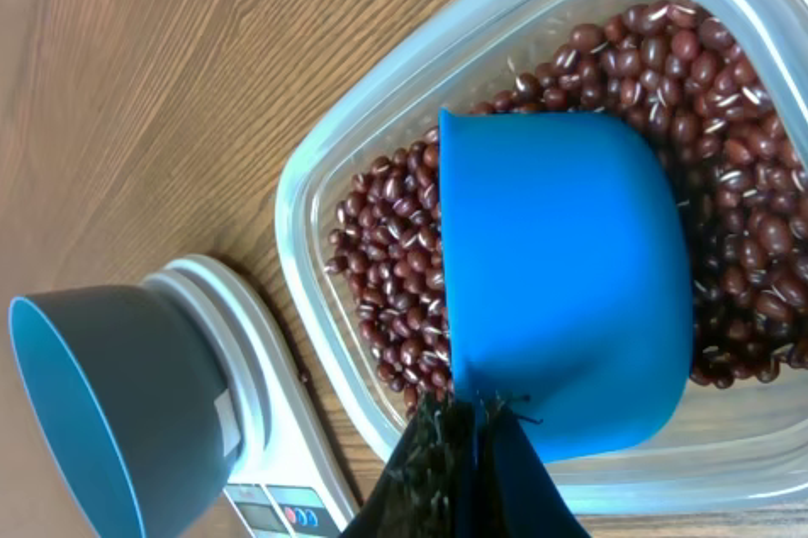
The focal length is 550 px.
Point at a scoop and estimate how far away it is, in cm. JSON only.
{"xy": [566, 260], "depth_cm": 10.8}
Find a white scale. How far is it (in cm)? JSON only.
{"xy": [287, 489], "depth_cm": 34.8}
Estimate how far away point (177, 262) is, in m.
0.352
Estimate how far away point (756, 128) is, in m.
0.114
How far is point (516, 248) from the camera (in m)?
0.108
